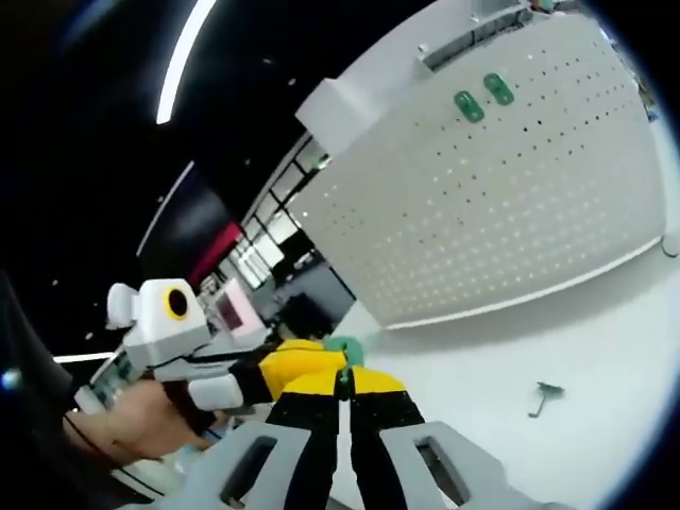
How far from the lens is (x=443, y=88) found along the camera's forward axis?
20.1 cm

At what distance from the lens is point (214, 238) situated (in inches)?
25.72

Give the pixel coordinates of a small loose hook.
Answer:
(546, 395)

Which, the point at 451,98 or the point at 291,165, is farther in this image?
the point at 291,165

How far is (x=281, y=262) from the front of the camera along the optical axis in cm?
302.1

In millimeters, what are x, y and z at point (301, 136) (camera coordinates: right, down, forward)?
(-742, -2201, 3425)

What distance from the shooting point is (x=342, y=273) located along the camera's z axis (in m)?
0.500

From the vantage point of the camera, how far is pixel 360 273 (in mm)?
471

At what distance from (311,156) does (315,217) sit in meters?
3.839

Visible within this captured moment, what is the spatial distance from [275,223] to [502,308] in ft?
17.458

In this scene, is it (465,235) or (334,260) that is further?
(334,260)

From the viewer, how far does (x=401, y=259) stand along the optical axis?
39.7 cm

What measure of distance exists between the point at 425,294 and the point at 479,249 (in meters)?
0.145

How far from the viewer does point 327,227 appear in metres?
0.445

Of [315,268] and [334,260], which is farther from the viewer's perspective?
[315,268]

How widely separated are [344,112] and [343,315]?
8.242 ft

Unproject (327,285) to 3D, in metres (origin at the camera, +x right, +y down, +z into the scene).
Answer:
(-0.182, 0.248, 2.524)

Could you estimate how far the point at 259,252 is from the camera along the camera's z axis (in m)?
5.999
